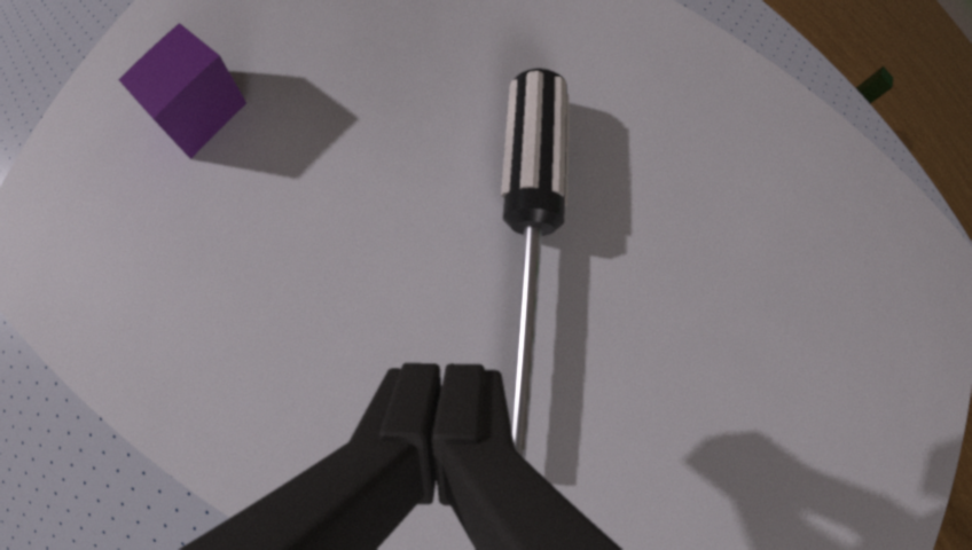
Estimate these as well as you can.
State whether the block appears left or right of the gripper.

left

Shift needed to aim at the screwdriver, excluding any forward motion? In millimeters, please. Count right and down as positive.

(20, -20)

Report the distance the spot at pixel (721,323) lies ahead of the fingertips along the gripper's heading. In millimeters, please.

76

fingertips—the spot at pixel (457,54) distance? In millimeters, please.

144

State the up/down offset of the block from the gripper's pointing line in the gripper's frame. In millimeters, please. Use signs: + is down.

-64

